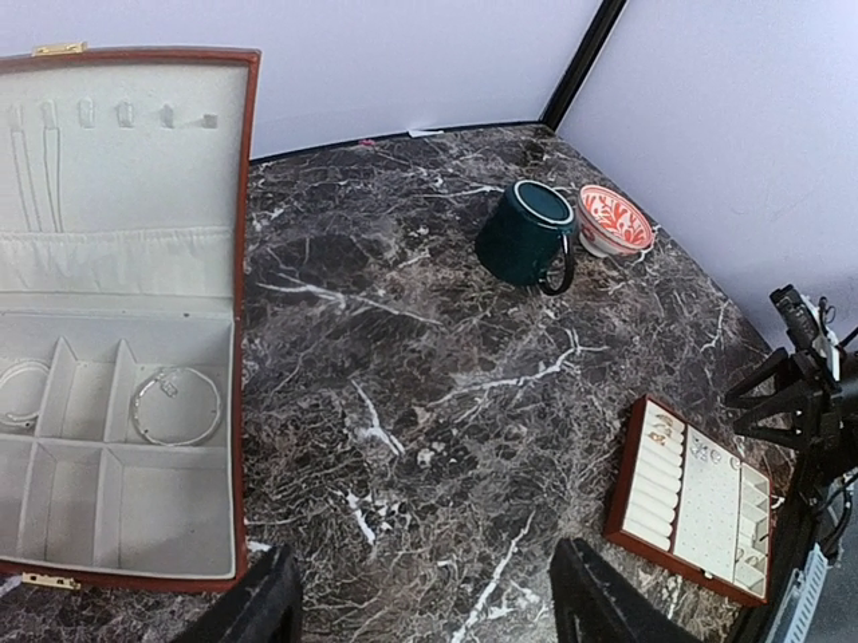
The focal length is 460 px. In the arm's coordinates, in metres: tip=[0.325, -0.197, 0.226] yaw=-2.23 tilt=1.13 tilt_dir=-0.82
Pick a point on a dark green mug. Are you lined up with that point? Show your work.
Dark green mug: at (531, 227)
Where the gripper would land if lowered straight down: (323, 611)
Error right in the picture: about 0.157 m
Error up in the picture: about 0.332 m
Picture right, in the arm's axes = (cos(yaw), sin(yaw)) = (cos(-2.23), sin(-2.23)) = (-0.612, -0.790)
Picture up, in the arm's axes = (-sin(yaw), cos(yaw)) = (0.790, -0.612)
Move = error right * picture right + error up * picture up = 0.157 * (-0.612, -0.790) + 0.332 * (0.790, -0.612) = (0.166, -0.327) m
New position = tip + move = (0.325, -0.197) + (0.166, -0.327) = (0.491, -0.524) m
Length of the move = sqrt(0.166^2 + (-0.327)^2) = 0.367 m
Lined up (within 0.02 m)? 0.367 >= 0.02, so no
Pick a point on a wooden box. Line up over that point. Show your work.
Wooden box: at (126, 141)
Where the gripper would land if lowered straight down: (323, 611)
Error right in the picture: about -0.164 m
Error up in the picture: about 0.203 m
Picture right, in the arm's axes = (cos(yaw), sin(yaw)) = (cos(-2.23), sin(-2.23)) = (-0.612, -0.790)
Picture up, in the arm's axes = (-sin(yaw), cos(yaw)) = (0.790, -0.612)
Move = error right * picture right + error up * picture up = -0.164 * (-0.612, -0.790) + 0.203 * (0.790, -0.612) = (0.261, 0.005) m
New position = tip + move = (0.325, -0.197) + (0.261, 0.005) = (0.586, -0.192) m
Length of the move = sqrt(0.261^2 + 0.005^2) = 0.261 m
Lined up already (within 0.02 m)? 0.261 >= 0.02, so no
